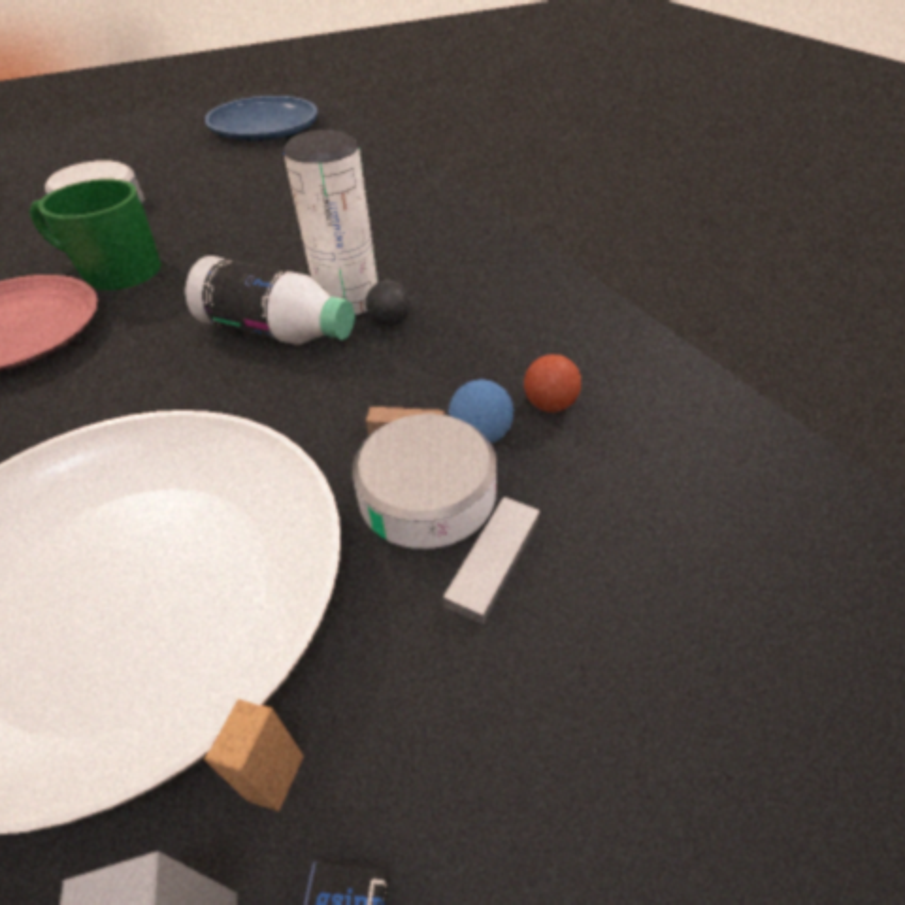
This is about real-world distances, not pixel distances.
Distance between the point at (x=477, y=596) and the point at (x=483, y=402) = 124 millimetres
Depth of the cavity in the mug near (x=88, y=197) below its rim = 68 millimetres
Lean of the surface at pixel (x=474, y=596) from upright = 89 degrees
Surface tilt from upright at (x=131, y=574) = 90 degrees
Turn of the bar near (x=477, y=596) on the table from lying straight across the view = 62 degrees
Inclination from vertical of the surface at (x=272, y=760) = 0 degrees
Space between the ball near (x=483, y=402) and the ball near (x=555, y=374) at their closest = 18 millimetres
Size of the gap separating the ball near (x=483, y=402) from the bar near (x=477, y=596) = 45 millimetres
